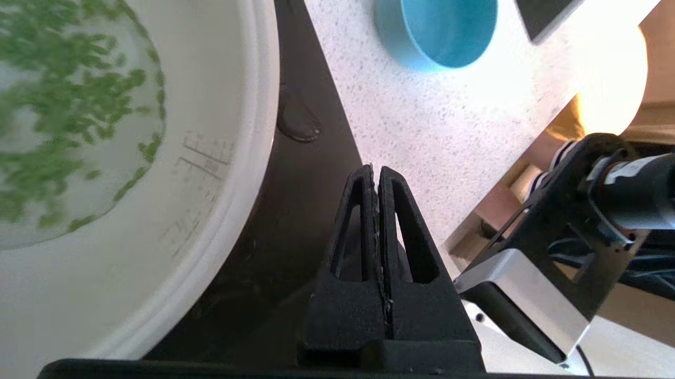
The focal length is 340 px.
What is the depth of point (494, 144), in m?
0.429
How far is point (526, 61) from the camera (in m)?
0.431
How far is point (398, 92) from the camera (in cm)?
36.4
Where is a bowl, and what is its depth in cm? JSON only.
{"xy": [436, 32], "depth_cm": 36.0}
